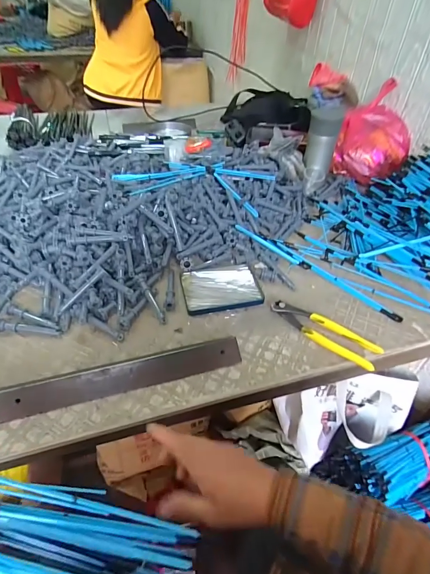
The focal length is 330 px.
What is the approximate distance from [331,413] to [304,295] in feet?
1.327

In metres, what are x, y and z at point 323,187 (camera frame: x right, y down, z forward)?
(0.271, -0.248, 0.822)

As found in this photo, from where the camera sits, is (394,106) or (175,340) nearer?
(175,340)

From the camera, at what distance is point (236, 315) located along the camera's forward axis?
1.702ft

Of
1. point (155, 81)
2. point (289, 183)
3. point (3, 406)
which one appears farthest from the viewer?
point (155, 81)

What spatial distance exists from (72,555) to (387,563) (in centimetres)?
25.0

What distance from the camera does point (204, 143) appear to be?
80.0 centimetres

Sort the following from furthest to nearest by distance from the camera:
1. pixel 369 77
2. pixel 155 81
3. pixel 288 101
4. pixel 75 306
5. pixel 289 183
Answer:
1. pixel 155 81
2. pixel 288 101
3. pixel 369 77
4. pixel 289 183
5. pixel 75 306

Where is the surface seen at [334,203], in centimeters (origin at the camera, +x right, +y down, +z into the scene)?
(28.1, -19.5, 77.3)

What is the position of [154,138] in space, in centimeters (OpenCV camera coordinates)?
(-18.4, -44.5, 99.2)

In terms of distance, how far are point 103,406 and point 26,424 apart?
0.087 m

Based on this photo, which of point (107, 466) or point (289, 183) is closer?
point (289, 183)

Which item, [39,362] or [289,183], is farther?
[289,183]

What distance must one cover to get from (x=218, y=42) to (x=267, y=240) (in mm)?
1980

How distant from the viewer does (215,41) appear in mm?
2034

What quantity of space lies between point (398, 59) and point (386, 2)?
13.7 cm

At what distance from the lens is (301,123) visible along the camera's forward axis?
963mm

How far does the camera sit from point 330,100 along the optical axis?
96.0 centimetres

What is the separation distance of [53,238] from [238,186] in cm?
38.4

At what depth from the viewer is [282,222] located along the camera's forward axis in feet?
2.292

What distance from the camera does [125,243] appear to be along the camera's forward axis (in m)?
0.567

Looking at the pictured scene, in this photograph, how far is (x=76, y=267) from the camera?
0.546 meters

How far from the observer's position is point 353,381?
29.52 inches
